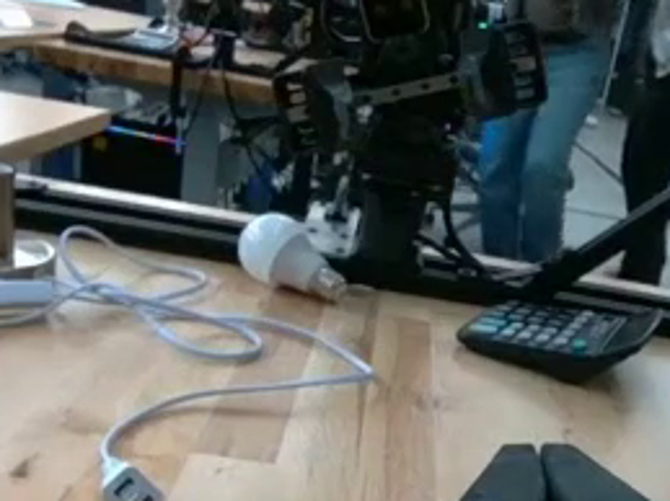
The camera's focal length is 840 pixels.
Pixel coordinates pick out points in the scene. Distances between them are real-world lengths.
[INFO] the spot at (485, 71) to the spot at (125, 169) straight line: 86.1 inches
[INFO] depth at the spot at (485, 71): 22.9 inches
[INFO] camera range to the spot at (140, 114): 104.1 inches
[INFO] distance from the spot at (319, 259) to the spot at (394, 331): 3.9 inches
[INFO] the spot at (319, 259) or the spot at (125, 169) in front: the spot at (319, 259)
